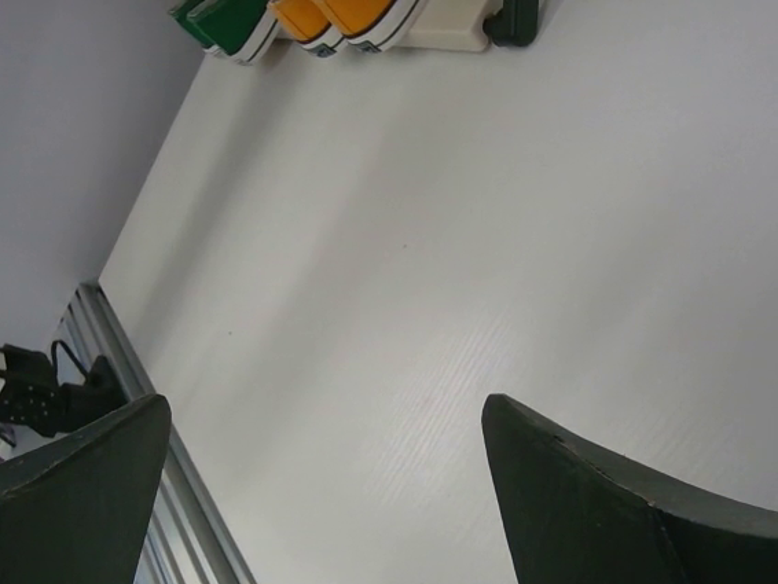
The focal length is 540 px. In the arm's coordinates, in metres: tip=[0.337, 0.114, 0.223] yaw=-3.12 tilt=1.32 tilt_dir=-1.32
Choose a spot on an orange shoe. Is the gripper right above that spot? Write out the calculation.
Orange shoe: pixel (318, 33)
Going straight down, the gripper lands at: (576, 472)
Offset right in the image ≈ -0.143 m
Offset up in the image ≈ 0.382 m
Image right, in the arm's axes = (cos(yaw), sin(yaw)) = (cos(-3.12), sin(-3.12)) = (-1.000, -0.022)
Image up, in the arm's axes = (-sin(yaw), cos(yaw)) = (0.022, -1.000)
Move = offset right × image right + offset up × image up = -0.143 × (-1.000, -0.022) + 0.382 × (0.022, -1.000) = (0.151, -0.379) m
Goal = tip + move = (0.337, 0.114) + (0.151, -0.379) = (0.488, -0.265) m
Length of the move = √(0.151² + (-0.379)²) = 0.408 m
Lined up (within 0.02 m)? 0.408 ≥ 0.02, so no
